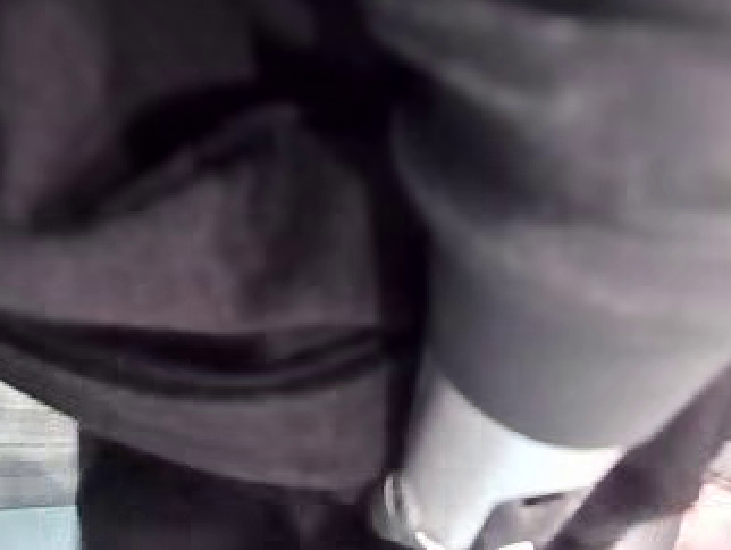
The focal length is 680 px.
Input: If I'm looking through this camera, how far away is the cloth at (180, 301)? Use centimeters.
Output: It's roughly 6.7 centimeters from the lens.
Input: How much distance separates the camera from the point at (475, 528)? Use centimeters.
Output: The camera is 7.8 centimeters from the point at (475, 528).
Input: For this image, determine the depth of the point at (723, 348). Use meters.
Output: It's about 0.058 meters away.
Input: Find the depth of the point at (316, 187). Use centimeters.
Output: The camera is 6.8 centimeters from the point at (316, 187).
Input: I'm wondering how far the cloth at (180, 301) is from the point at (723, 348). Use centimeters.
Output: Looks like 5.0 centimeters.
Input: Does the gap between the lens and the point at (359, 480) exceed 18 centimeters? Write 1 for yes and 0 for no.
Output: 0
